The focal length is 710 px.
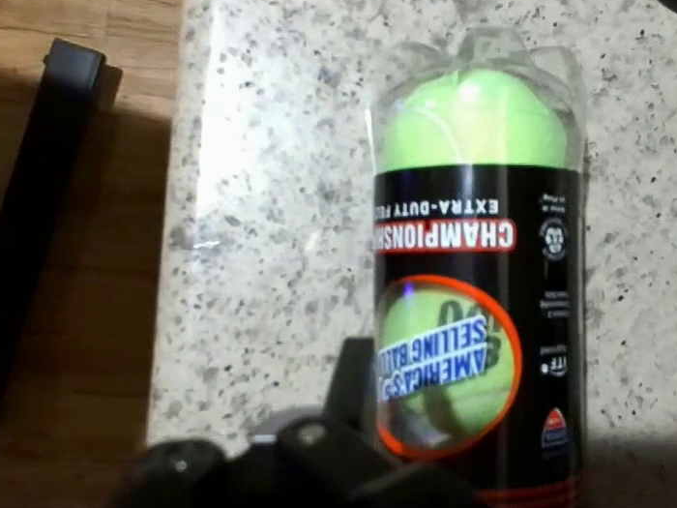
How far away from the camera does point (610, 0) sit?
0.293 metres

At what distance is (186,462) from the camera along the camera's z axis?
0.108 meters

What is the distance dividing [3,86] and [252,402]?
1.034 m

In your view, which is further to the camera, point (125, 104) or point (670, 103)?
point (125, 104)

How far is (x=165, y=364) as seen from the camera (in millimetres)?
288

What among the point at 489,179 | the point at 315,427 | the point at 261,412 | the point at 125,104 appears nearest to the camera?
the point at 315,427

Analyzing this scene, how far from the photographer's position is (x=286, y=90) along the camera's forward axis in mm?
291

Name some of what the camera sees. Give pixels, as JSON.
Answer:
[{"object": "clear tube", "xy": [478, 207]}]

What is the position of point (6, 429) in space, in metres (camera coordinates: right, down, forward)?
(-0.488, 0.262, 1.120)

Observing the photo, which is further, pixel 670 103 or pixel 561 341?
pixel 670 103

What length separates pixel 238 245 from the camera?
28.9 centimetres

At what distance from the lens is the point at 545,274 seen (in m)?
0.212

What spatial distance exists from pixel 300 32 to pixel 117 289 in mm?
909

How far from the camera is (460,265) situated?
0.210 metres

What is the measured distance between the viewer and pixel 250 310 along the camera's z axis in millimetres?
288

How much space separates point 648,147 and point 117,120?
98.8 cm

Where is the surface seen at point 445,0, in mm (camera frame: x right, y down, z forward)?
(44, -104, 293)

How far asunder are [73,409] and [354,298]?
94.9 cm
